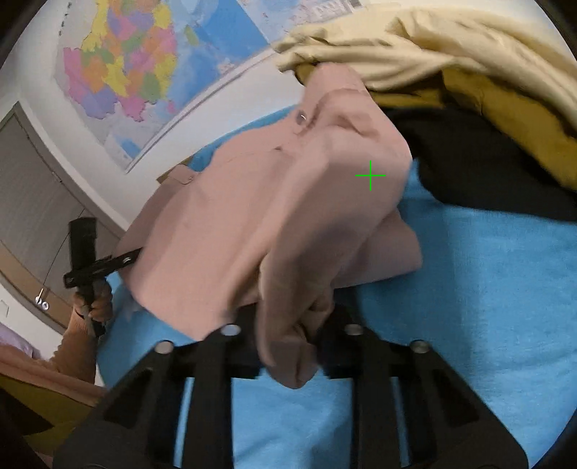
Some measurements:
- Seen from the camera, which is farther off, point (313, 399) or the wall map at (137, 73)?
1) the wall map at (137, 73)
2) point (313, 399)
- 1
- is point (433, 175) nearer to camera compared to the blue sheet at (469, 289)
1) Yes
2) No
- 2
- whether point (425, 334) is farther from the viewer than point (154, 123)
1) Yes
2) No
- 2
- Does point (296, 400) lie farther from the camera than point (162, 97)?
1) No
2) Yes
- 1
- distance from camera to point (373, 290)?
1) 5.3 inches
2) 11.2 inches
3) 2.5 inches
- 1
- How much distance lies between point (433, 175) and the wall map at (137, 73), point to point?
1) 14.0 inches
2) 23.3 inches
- 2
